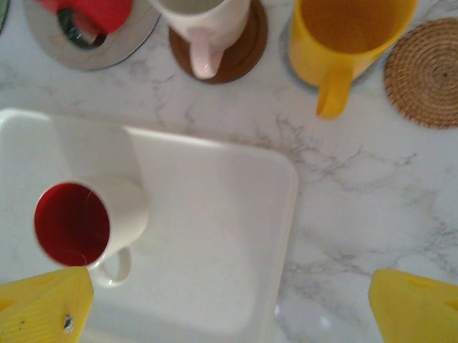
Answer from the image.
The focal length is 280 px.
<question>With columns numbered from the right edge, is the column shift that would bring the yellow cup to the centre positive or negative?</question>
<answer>positive</answer>
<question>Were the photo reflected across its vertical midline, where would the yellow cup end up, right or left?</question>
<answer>left</answer>
